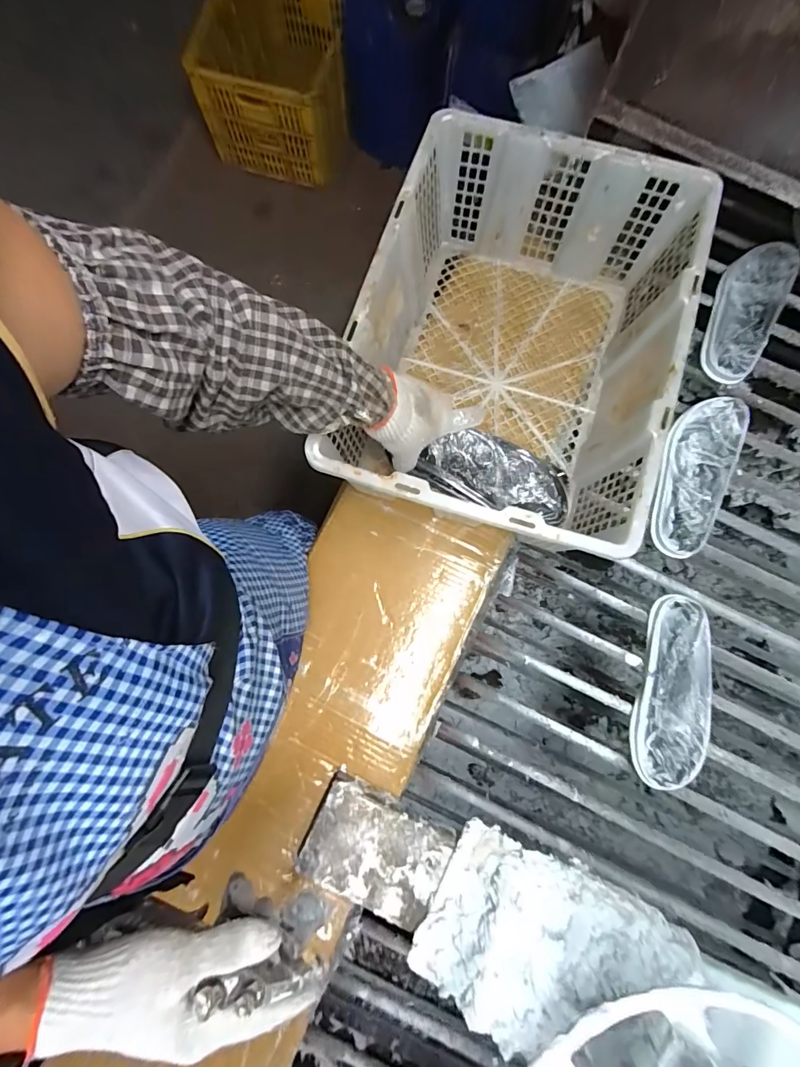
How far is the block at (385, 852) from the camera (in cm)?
53.0
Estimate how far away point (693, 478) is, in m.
0.645
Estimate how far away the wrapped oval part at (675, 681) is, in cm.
59.8
